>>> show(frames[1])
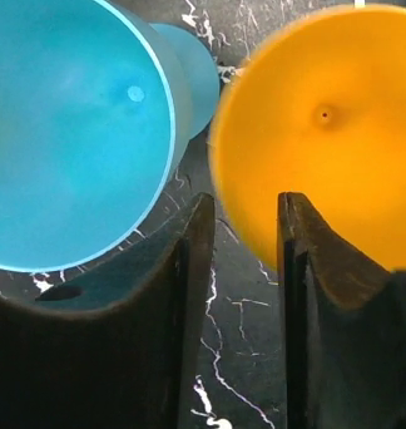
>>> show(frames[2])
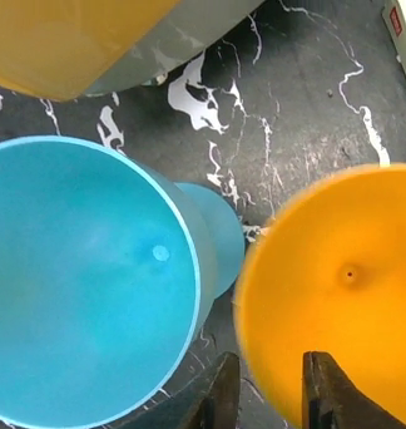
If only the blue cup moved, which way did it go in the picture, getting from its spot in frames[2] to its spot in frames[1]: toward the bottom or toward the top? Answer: toward the top
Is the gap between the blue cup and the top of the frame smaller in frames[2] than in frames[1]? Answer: no
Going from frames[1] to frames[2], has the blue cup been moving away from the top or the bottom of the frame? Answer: the top
